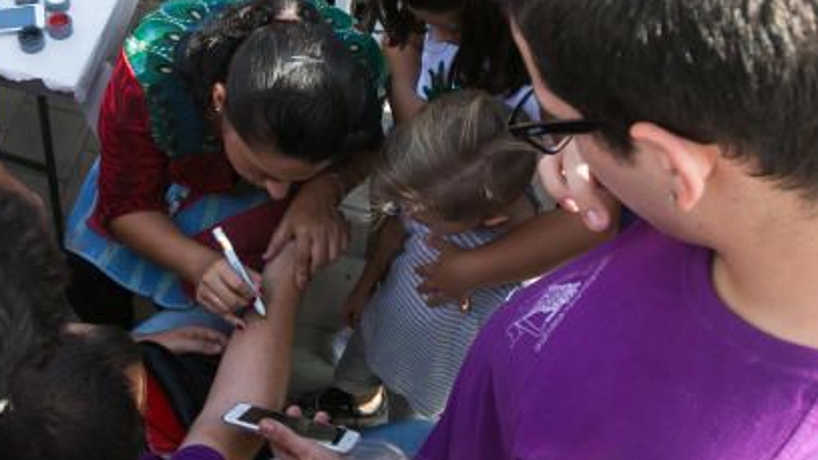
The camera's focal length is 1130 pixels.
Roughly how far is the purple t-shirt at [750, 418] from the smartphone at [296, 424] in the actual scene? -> 66.3 centimeters
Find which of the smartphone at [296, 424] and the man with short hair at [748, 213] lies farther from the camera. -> The smartphone
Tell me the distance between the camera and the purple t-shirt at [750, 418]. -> 73.0 centimeters
